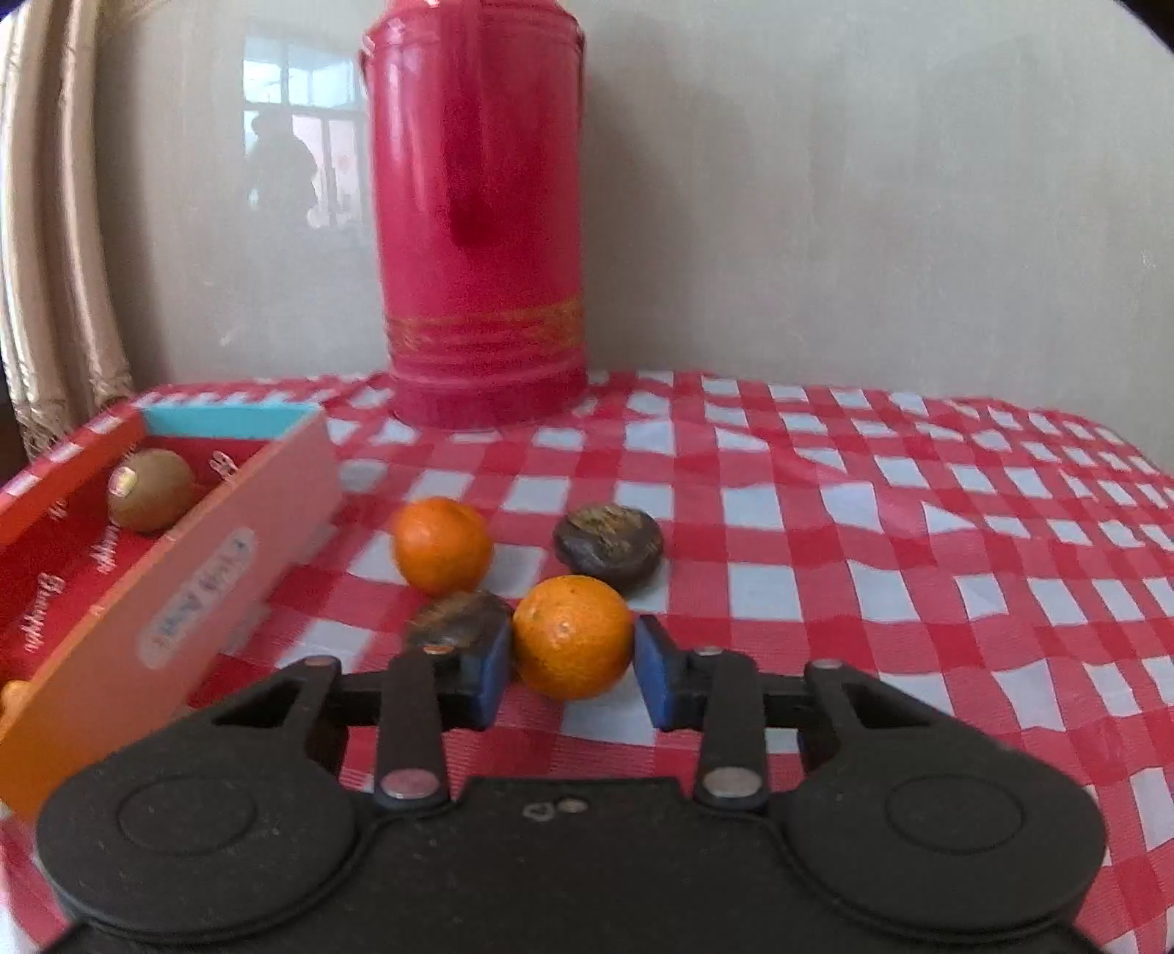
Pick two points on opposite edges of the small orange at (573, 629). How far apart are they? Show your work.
Physical size ≈ 3.2 cm
Edge pixels: (573, 575), (573, 699)
Size in the image = 699 − 575 = 124 px
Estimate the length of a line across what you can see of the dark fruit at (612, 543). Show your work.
Physical size ≈ 4.4 cm
Edge pixels: (560, 521), (659, 563)
Size in the image = √((659 − 560)² + (563 − 521)²) = 108 px
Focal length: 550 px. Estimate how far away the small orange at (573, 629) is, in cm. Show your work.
Distance from the camera = focal length × physical size ÷ size in the image = 550 × 3.2 ÷ 124 = 14.2 cm
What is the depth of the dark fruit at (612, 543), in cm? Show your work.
Distance from the camera = focal length × physical size ÷ size in the image = 550 × 4.4 ÷ 108 = 22.4 cm
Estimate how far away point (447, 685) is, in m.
0.091
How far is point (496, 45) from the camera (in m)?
0.231
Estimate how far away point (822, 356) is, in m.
0.445
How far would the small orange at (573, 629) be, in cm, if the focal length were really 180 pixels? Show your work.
Distance from the camera = focal length × physical size ÷ size in the image = 180 × 3.2 ÷ 124 = 4.6 cm
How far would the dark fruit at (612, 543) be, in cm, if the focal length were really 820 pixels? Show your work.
Distance from the camera = focal length × physical size ÷ size in the image = 820 × 4.4 ÷ 108 = 33.4 cm
